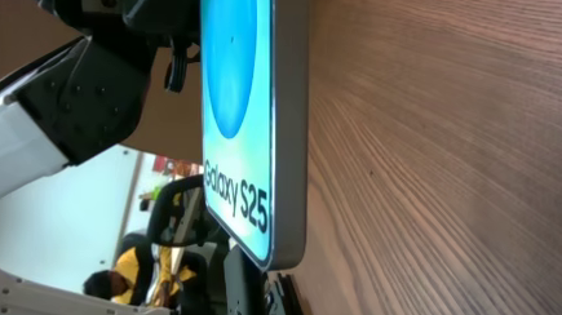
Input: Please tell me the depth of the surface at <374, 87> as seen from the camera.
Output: About 0.496 m
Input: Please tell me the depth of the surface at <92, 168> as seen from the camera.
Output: About 2.364 m
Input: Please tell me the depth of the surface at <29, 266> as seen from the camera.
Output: About 2.496 m
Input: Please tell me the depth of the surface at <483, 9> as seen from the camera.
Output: About 0.358 m
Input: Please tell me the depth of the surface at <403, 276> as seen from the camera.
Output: About 0.361 m
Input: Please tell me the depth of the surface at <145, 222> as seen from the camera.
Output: About 2.539 m
